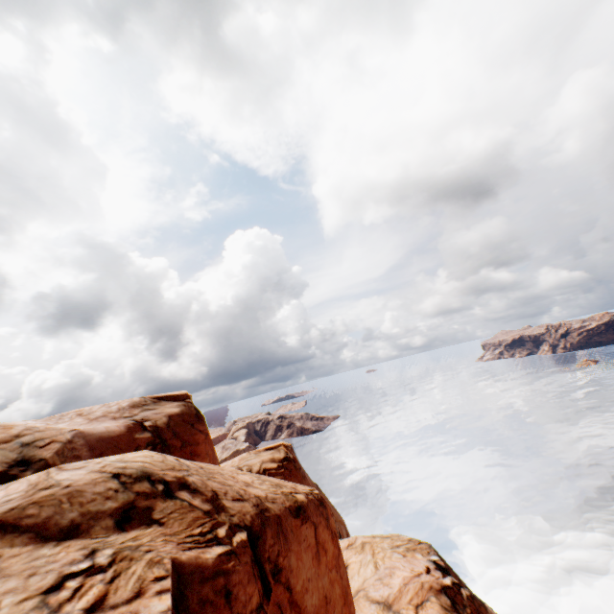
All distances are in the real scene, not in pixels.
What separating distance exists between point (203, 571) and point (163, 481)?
3.47 meters

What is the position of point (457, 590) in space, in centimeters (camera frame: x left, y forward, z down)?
(-758, 1551, 1432)

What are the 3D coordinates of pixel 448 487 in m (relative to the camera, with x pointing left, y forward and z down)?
(-25.81, 56.00, 32.99)

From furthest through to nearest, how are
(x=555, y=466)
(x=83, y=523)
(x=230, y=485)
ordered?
(x=555, y=466), (x=230, y=485), (x=83, y=523)

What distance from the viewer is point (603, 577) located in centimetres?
3097

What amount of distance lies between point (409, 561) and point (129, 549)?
1698 centimetres

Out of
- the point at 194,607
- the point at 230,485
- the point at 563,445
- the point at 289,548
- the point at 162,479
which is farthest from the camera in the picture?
the point at 563,445

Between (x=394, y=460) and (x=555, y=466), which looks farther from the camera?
(x=394, y=460)

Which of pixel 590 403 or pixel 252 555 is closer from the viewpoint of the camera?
pixel 252 555

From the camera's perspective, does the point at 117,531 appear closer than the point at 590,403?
Yes

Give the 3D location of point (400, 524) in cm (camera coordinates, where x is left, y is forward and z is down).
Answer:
(-1489, 4888, 3459)

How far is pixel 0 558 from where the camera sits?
6172 mm

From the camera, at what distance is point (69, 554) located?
21.7 ft

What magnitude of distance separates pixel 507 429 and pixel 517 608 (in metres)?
54.7

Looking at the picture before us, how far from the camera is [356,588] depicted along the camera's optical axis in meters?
16.9

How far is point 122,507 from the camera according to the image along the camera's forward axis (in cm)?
826

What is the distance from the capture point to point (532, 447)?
63094 mm

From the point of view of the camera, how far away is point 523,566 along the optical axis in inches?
1369

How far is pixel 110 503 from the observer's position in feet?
27.0

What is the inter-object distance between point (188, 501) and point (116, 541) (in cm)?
243

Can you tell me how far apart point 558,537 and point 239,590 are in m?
49.3

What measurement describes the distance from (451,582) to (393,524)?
3990cm

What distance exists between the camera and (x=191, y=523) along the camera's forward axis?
346 inches
